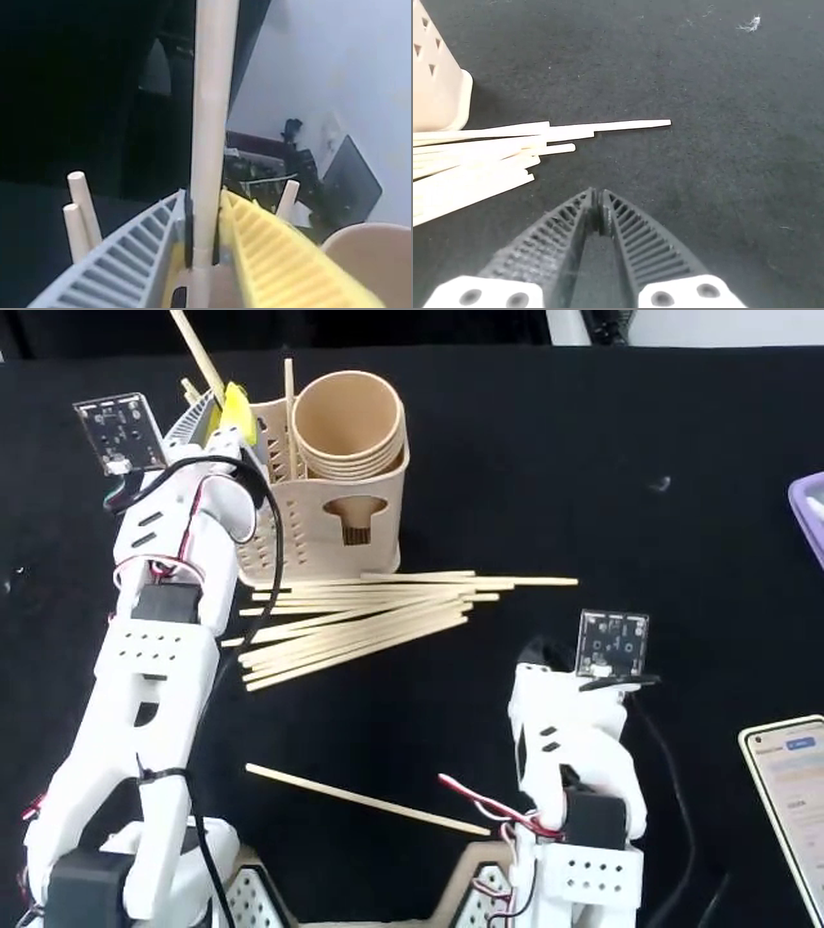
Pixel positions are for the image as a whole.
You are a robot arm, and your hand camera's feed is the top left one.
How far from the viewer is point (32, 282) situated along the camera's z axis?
35.2cm

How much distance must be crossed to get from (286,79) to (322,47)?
6.01 inches

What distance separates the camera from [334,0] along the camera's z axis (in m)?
1.38

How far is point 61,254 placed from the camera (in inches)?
14.85

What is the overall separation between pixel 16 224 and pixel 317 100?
1213 millimetres

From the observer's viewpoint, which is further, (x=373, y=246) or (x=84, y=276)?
(x=373, y=246)

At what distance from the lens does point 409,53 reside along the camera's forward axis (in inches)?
41.71

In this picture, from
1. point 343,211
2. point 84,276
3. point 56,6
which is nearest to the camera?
point 84,276

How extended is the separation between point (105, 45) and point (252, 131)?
1129mm

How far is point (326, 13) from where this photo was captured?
4.609 ft

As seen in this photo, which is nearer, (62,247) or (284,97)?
(62,247)

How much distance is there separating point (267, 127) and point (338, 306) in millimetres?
1543

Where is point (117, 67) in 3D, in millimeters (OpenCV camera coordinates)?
(-101, -100, 563)

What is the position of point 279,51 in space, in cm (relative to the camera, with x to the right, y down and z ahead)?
(23.3, -32.2, 149.7)

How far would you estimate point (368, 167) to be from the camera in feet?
3.81

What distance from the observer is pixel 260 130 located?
5.343ft

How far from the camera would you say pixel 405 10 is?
1.09 metres
